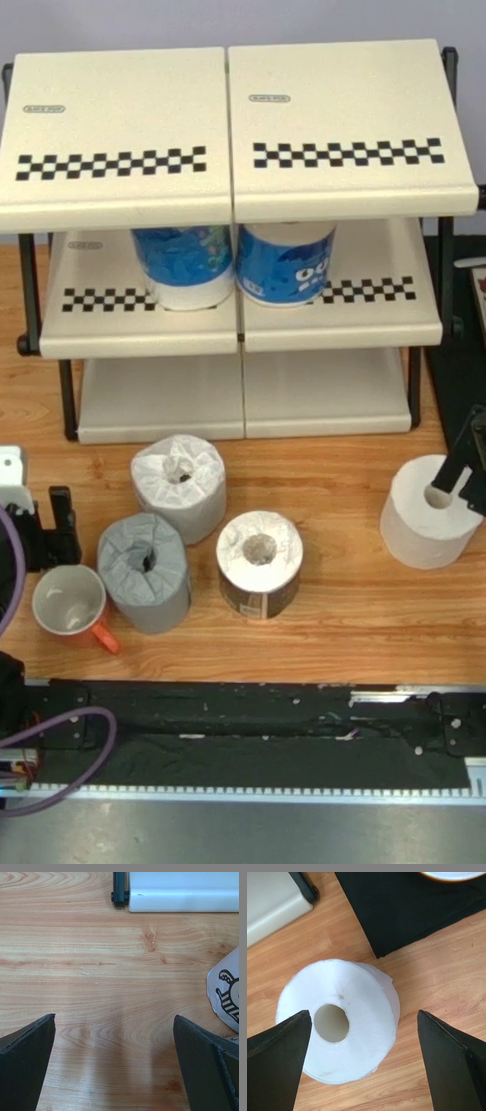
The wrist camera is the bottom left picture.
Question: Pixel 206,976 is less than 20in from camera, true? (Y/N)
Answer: Y

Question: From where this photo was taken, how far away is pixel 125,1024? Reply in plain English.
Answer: Around 9.5in.

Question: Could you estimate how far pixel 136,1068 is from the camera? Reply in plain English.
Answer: Roughly 9.0in.

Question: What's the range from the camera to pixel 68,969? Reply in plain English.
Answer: 10.0in or so.

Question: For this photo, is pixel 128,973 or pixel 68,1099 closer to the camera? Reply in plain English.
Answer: Pixel 68,1099, by the look of it.

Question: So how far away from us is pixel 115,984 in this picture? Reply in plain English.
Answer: 9.9in from the camera.

